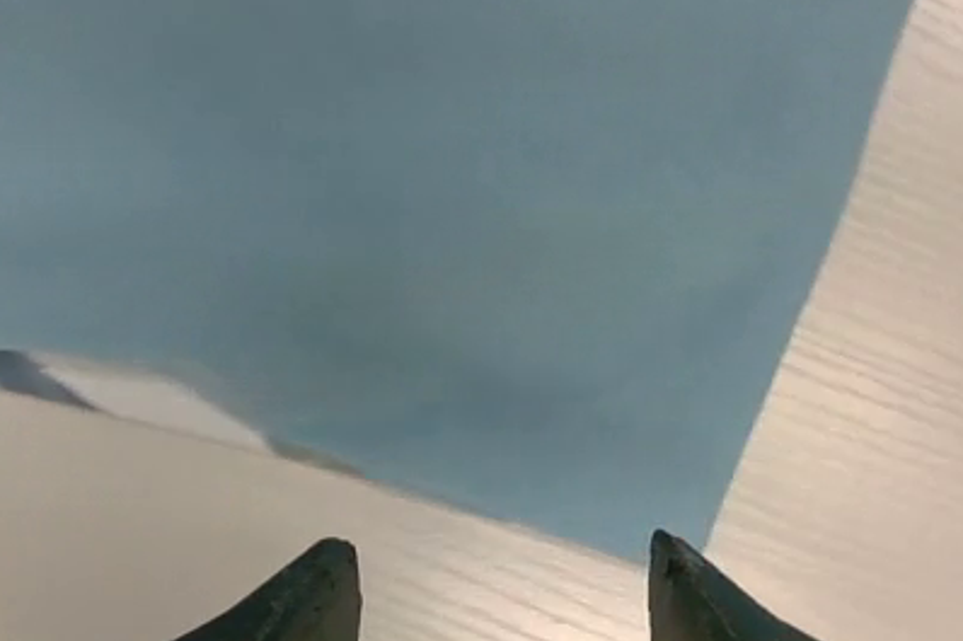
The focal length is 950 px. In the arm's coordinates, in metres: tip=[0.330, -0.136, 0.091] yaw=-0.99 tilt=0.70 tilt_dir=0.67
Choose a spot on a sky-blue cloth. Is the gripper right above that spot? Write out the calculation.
Sky-blue cloth: pixel (451, 160)
Where the gripper would land: (526, 470)
Gap right in the picture ≈ -0.016 m
Gap up in the picture ≈ 0.069 m
Picture right, in the arm's axes = (cos(yaw), sin(yaw)) = (cos(-0.99), sin(-0.99)) = (0.549, -0.836)
Picture up, in the arm's axes = (-sin(yaw), cos(yaw)) = (0.836, 0.549)
Move = gap right × picture right + gap up × picture up = -0.016 × (0.549, -0.836) + 0.069 × (0.836, 0.549) = (0.049, 0.051) m
Target = tip + move = (0.330, -0.136) + (0.049, 0.051) = (0.379, -0.085) m
Length of the move = √(0.049² + 0.051²) = 0.071 m
Lined up (within 0.02 m)? 0.071 ≥ 0.02, so no
